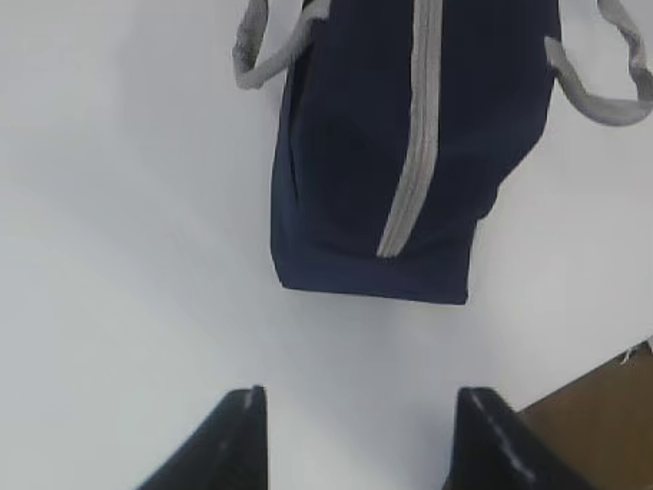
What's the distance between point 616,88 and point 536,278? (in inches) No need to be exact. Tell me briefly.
The straight-line distance between point 616,88 and point 536,278 is 8 inches.
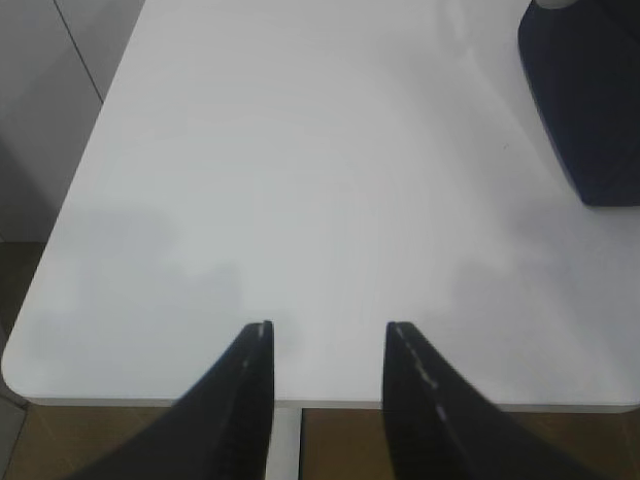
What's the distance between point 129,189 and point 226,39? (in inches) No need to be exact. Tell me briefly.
The straight-line distance between point 129,189 and point 226,39 is 8 inches.
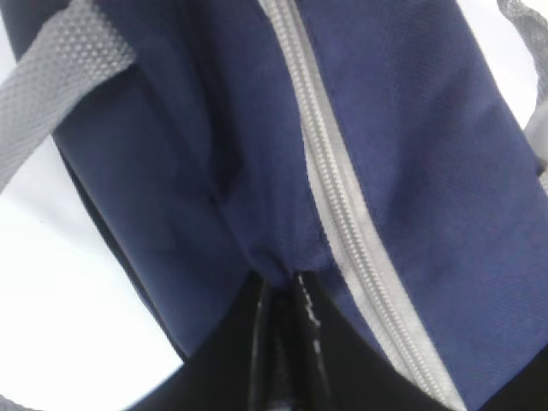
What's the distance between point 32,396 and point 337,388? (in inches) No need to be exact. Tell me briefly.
The straight-line distance between point 32,396 and point 337,388 is 10 inches.
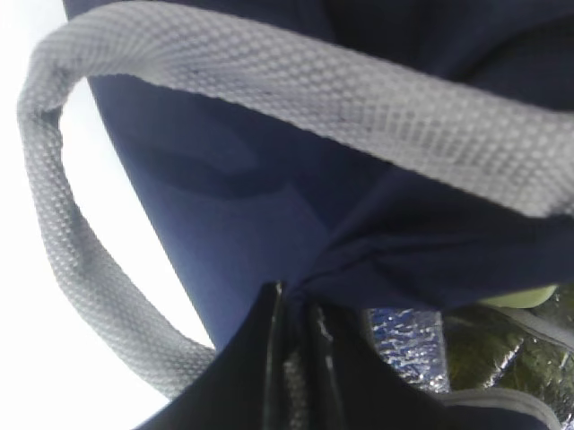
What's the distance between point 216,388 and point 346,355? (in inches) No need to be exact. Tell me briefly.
The straight-line distance between point 216,388 and point 346,355 is 1 inch.
